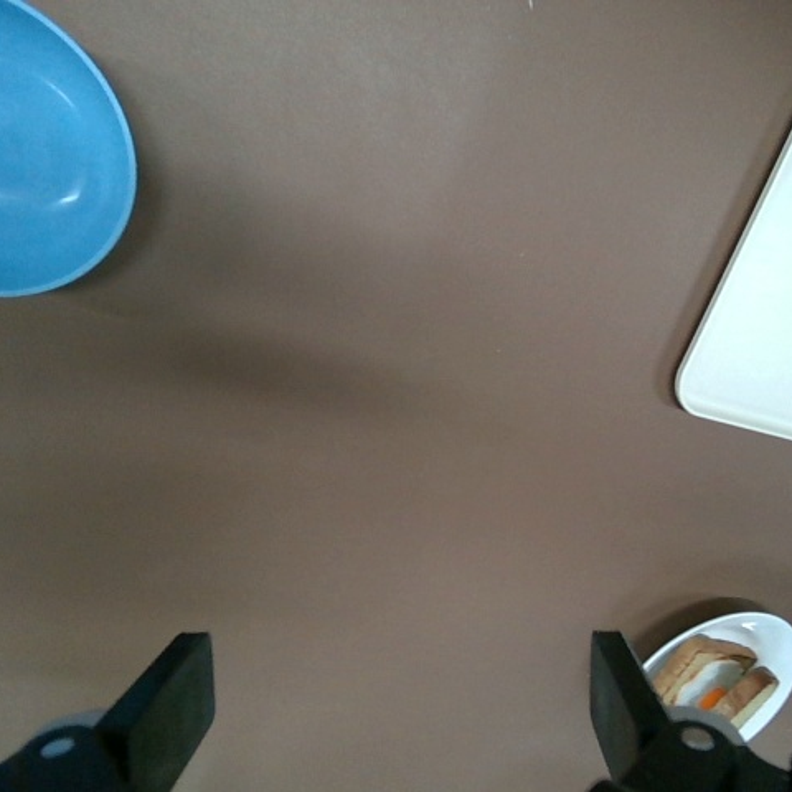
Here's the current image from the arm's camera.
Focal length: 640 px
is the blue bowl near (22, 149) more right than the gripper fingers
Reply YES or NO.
NO
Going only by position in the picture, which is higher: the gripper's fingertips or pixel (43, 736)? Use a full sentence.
The gripper's fingertips are higher in the picture.
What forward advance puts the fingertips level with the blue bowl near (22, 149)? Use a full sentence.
The blue bowl near (22, 149) lies ahead of the gripper tips, along the gripper axis, by 17.1 cm.
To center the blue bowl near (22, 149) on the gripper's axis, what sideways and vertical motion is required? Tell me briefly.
It's 20.3 cm to the left and 17.6 cm up.
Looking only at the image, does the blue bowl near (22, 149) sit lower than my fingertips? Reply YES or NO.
NO.
